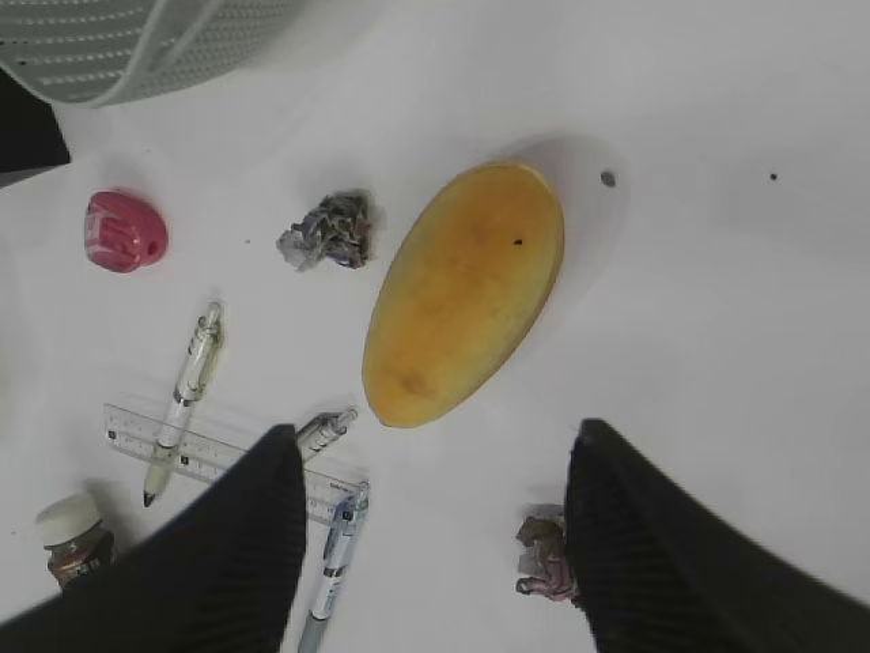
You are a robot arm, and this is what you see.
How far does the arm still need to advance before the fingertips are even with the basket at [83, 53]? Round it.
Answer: Around 7 inches.
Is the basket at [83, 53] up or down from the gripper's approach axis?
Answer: Up.
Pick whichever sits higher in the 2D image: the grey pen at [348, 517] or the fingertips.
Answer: The fingertips.
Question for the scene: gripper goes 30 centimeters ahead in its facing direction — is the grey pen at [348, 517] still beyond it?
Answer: Nope.
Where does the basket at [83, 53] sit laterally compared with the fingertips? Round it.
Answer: Left by 5 inches.
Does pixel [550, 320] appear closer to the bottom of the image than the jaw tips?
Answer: Nope.
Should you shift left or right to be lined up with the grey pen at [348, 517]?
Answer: Left.
